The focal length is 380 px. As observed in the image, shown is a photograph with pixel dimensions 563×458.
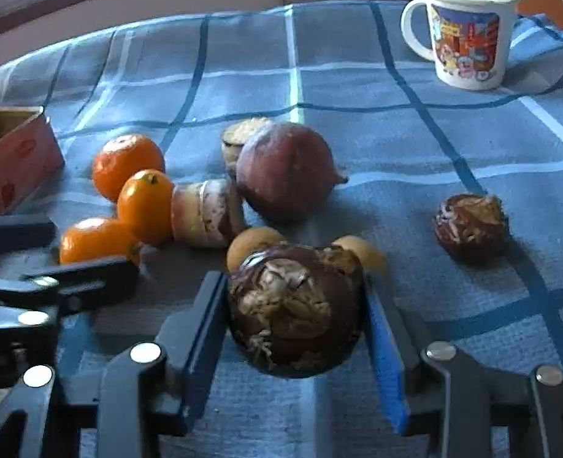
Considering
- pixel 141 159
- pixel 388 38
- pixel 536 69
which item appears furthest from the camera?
pixel 388 38

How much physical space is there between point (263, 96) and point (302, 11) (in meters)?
0.16

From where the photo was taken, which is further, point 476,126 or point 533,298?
point 476,126

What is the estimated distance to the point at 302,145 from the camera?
0.17 meters

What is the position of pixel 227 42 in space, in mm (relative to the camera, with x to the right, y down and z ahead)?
(-64, -214, 394)

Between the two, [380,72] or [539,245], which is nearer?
[539,245]

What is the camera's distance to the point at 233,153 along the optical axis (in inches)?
8.44

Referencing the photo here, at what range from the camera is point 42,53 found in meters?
0.43

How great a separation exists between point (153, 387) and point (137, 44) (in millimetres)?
451

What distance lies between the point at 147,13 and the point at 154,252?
1.62 m

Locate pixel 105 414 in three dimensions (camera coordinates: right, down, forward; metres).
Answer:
(-0.033, 0.036, 0.059)

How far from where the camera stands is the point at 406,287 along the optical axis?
0.16 meters

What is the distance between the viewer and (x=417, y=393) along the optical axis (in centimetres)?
6.9

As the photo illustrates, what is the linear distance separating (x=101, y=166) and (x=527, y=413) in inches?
9.13

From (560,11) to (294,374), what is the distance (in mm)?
1360

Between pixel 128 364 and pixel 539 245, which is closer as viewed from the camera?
pixel 128 364

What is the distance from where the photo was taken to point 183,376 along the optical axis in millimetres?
74

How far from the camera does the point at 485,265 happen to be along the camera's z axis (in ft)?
0.52

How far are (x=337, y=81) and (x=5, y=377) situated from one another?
1.143 ft

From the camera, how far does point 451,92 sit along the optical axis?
0.31 metres

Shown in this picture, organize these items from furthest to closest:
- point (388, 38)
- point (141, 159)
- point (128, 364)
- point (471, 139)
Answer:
point (388, 38) → point (471, 139) → point (141, 159) → point (128, 364)

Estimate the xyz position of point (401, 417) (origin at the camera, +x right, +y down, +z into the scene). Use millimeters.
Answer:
(24, 39, 67)

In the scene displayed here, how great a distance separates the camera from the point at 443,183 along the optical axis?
21.1 centimetres
